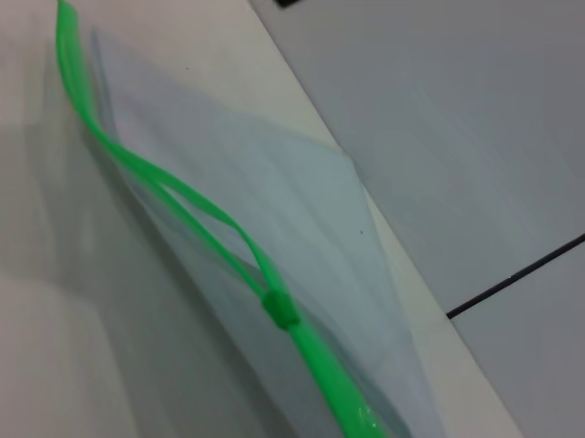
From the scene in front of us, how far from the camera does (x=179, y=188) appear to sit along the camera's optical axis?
1.069 ft

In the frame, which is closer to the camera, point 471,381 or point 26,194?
point 26,194

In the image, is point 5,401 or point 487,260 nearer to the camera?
point 5,401

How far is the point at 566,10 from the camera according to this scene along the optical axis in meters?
0.36

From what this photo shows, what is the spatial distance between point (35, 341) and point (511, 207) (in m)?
0.28

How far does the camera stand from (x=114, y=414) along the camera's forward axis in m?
0.24

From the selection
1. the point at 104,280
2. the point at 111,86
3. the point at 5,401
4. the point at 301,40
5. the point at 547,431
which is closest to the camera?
the point at 5,401

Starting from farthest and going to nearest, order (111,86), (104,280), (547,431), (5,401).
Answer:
(547,431)
(111,86)
(104,280)
(5,401)

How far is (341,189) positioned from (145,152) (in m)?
0.15

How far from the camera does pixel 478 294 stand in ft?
1.34

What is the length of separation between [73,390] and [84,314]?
0.03 m

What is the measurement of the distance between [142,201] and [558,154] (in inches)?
9.22

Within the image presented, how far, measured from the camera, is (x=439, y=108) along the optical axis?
41.2cm

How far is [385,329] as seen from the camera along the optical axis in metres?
0.37

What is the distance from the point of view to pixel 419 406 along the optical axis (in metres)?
0.35

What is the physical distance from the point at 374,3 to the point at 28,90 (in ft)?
0.79

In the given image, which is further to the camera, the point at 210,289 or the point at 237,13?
the point at 237,13

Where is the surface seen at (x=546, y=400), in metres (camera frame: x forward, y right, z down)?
(0.389, 0.154, 0.111)

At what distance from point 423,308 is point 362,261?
2.11 inches

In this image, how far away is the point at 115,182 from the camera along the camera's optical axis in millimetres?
301

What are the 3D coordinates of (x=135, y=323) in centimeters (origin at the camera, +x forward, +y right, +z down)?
(26.3, -6.5, 4.4)

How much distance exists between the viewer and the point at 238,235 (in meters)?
0.34

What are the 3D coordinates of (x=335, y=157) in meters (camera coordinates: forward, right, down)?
(0.449, 0.030, -0.044)
